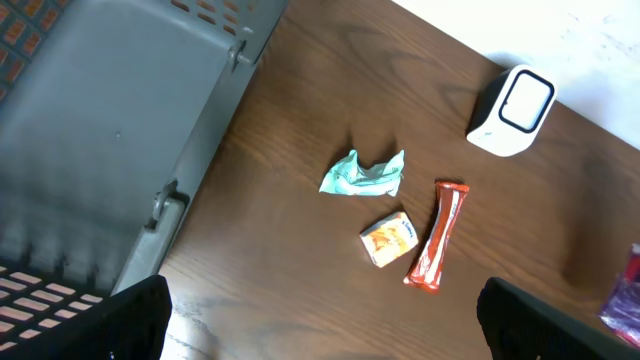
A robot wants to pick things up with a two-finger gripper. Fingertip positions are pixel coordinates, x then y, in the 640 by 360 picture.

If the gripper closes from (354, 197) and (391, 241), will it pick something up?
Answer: No

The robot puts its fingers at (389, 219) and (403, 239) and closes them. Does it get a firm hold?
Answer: No

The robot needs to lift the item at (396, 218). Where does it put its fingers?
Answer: [[369, 214], [404, 258]]

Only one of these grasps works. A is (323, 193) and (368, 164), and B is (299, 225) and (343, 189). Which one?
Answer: A

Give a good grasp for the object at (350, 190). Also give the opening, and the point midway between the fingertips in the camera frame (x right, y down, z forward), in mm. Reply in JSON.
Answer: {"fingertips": [[344, 201], [357, 145]], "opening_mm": 85, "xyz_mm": [43, -10, 473]}

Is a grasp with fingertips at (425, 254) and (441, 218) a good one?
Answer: No

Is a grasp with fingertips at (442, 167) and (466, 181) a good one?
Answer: No

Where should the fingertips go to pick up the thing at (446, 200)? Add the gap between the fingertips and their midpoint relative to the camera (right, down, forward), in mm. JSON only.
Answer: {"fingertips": [[415, 229], [450, 242]], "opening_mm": 64, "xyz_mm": [176, 88, 510]}

